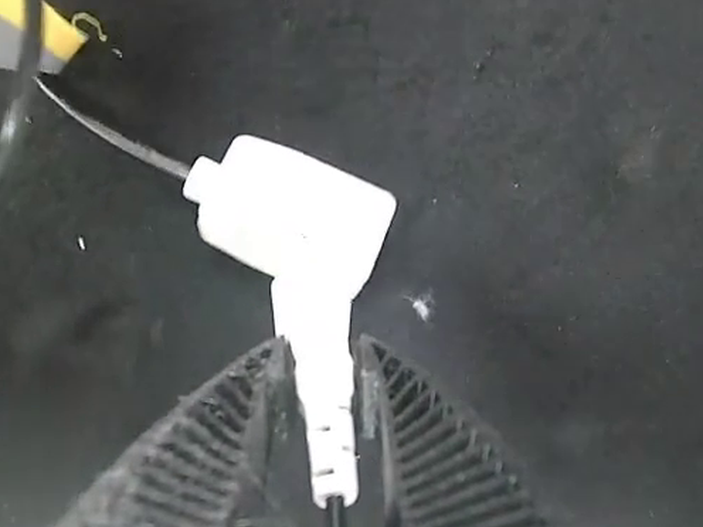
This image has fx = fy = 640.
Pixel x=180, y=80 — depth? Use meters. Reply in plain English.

Pixel x=180, y=80 sits 0.185m from the camera.

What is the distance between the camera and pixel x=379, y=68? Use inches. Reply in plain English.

The depth of pixel x=379, y=68 is 7.3in.

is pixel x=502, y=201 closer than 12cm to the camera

no

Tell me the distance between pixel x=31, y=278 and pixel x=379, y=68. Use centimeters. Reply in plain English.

The distance from pixel x=31, y=278 to pixel x=379, y=68 is 11.8cm.

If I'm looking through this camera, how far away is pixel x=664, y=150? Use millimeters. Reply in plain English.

Looking through the camera, pixel x=664, y=150 is about 192mm away.

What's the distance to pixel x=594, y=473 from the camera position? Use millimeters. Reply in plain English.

Measured from the camera, pixel x=594, y=473 is 203mm away.

